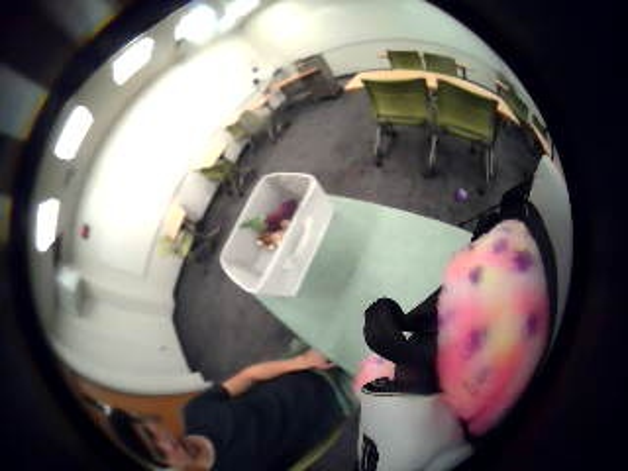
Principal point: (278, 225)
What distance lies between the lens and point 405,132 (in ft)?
3.658

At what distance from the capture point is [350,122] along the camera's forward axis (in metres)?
1.622

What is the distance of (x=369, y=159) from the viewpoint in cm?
125.3

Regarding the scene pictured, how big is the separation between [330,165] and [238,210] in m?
1.372

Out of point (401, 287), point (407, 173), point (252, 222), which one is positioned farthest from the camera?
point (407, 173)

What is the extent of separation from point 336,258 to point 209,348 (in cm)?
208.4

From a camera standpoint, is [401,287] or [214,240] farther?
[214,240]

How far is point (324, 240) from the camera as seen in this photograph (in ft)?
1.510

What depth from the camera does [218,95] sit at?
86.34 inches

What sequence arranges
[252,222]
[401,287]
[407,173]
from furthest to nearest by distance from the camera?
[407,173] > [252,222] > [401,287]

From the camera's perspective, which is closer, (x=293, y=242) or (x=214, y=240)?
(x=293, y=242)

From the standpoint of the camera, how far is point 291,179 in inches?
18.07

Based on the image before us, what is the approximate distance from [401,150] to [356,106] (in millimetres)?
1203

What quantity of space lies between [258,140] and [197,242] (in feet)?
7.534

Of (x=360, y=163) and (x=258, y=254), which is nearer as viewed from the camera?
(x=258, y=254)

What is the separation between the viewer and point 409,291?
10.52 inches

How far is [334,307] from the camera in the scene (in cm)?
36.1

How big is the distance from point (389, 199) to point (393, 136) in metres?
0.809

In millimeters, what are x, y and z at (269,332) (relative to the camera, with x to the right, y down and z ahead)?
(-84, 949, 1167)

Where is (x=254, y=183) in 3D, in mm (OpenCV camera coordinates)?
(-371, -626, 2192)

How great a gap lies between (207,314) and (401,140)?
3.044 metres

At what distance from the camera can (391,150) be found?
115.0 centimetres

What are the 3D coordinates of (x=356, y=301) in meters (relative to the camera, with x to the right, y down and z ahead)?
(0.194, 0.192, 0.335)
